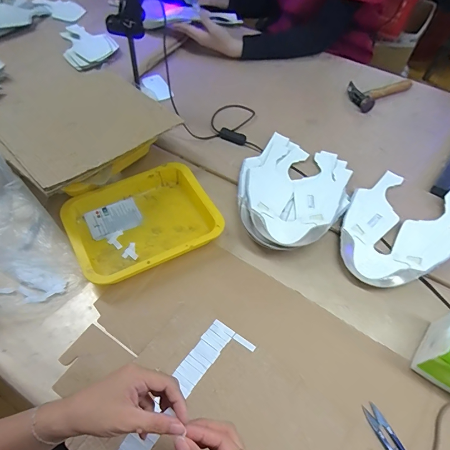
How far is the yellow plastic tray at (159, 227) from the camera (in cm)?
59.5
